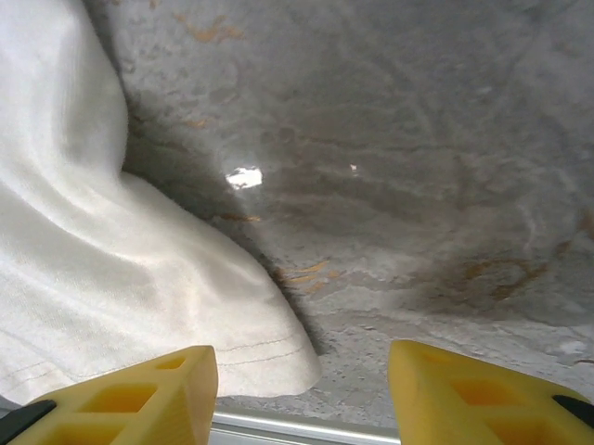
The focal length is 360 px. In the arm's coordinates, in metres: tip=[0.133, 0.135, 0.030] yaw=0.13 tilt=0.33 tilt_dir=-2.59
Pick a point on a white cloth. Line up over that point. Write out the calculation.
White cloth: pixel (116, 280)
Going straight down, the gripper lands at: (322, 300)
Gap right in the image ≈ -0.064 m
Gap up in the image ≈ 0.005 m
Image right, in the arm's axes = (cos(yaw), sin(yaw)) = (cos(0.13), sin(0.13)) = (0.992, 0.130)
Image up, in the arm's axes = (-sin(yaw), cos(yaw)) = (-0.130, 0.992)
Move = gap right · image right + gap up · image up = -0.064 · (0.992, 0.130) + 0.005 · (-0.130, 0.992) = (-0.064, -0.003) m
New position = tip + move = (0.133, 0.135) + (-0.064, -0.003) = (0.069, 0.132) m
Length of the move = √((-0.064)² + (-0.003)²) = 0.064 m
Lined up to begin with (within 0.02 m)? 0.064 ≥ 0.02, so no
